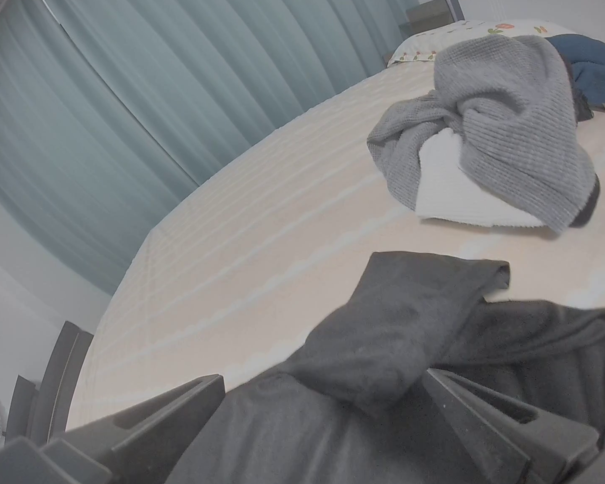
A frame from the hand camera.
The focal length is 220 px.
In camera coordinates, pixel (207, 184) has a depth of 94.0 cm.
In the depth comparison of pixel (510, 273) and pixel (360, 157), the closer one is pixel (510, 273).
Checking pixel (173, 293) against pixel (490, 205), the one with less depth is pixel (490, 205).
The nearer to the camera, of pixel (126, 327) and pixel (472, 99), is pixel (472, 99).
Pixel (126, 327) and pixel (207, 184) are 69.2 cm apart.
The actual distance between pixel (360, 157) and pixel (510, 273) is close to 26.0 cm.
